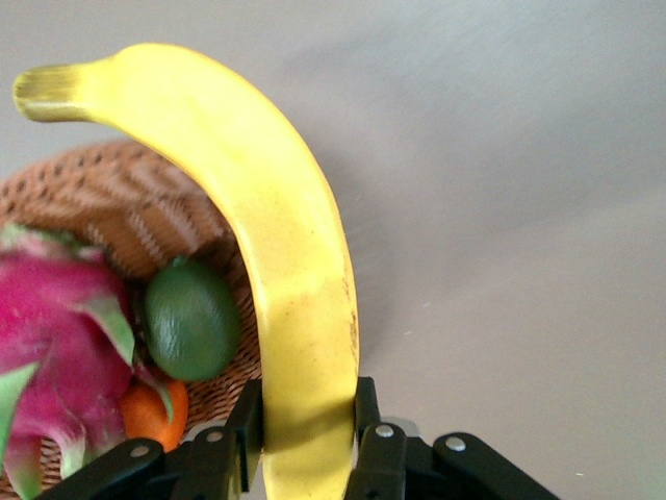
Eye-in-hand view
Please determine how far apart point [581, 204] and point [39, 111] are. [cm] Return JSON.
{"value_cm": 33.1}
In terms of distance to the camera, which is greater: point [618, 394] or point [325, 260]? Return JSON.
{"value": "point [618, 394]"}
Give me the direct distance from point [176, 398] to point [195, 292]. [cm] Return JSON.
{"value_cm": 8.6}
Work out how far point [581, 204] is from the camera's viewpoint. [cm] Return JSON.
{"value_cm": 30.3}
